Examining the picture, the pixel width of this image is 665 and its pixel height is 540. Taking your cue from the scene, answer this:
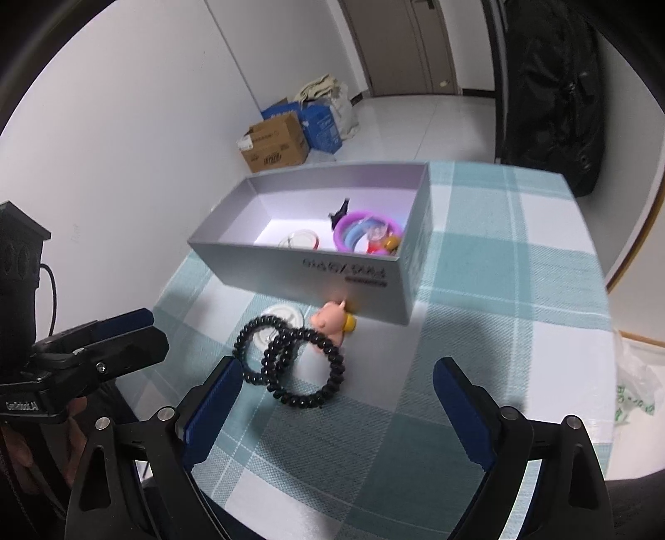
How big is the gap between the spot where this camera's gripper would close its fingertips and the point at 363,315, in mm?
47

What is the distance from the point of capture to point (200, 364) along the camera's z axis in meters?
0.187

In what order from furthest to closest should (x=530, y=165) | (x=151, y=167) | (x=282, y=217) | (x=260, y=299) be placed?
(x=151, y=167)
(x=530, y=165)
(x=282, y=217)
(x=260, y=299)

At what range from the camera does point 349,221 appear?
0.198 metres

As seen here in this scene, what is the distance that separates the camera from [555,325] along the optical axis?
122 mm

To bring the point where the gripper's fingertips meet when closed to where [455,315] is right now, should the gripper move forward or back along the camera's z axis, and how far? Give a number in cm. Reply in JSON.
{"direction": "forward", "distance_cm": 2.4}

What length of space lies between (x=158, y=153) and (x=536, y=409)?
117.4 cm

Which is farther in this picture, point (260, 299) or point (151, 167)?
point (151, 167)

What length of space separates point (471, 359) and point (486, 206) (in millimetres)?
149

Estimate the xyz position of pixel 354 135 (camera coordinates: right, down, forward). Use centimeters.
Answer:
(9.4, -97.4, 142.5)

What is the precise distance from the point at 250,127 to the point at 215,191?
0.392 meters

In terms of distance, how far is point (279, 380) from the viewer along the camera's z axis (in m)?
0.161

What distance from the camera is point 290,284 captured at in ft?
0.572

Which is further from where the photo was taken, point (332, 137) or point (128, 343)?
point (332, 137)

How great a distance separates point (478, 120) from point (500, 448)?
1.846 meters

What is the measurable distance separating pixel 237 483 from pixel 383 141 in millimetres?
1524

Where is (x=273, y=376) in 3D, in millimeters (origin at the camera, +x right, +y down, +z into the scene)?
(-42, 56, 152)

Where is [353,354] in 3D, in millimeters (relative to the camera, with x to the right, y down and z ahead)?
(9, 42, 159)

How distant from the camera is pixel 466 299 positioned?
157mm

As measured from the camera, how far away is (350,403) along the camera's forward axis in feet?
0.458

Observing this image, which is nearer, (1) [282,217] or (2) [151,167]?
(1) [282,217]

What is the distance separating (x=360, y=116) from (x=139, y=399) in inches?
82.18

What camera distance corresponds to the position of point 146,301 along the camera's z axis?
2.694ft

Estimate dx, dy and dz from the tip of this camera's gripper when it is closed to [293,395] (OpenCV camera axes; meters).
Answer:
(-0.029, 0.029, 0.015)

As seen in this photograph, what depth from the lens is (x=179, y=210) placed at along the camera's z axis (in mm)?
874

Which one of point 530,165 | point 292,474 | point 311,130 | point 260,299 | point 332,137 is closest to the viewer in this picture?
point 292,474

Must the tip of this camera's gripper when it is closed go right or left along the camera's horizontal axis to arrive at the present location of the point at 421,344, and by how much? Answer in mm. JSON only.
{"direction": "right", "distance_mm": 49}
